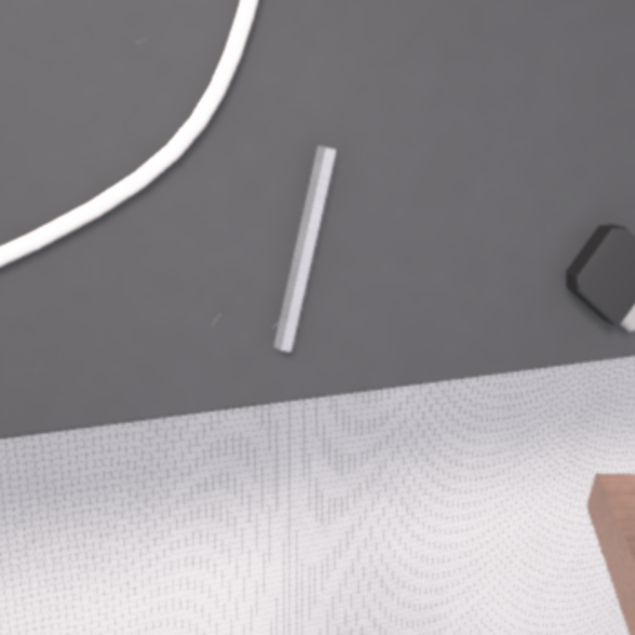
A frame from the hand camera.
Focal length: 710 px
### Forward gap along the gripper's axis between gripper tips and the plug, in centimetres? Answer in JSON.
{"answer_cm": 20.6}

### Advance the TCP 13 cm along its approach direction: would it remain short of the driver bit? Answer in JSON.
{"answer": true}

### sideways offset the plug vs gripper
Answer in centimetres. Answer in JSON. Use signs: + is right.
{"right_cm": 13.6}

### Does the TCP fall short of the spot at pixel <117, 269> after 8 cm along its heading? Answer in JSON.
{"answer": true}

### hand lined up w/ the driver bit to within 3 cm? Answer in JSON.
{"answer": false}

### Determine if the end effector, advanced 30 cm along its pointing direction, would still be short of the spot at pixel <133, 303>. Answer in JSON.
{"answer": false}

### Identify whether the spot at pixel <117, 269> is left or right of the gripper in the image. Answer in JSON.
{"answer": "left"}

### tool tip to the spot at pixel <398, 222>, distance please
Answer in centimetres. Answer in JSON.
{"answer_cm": 20.2}

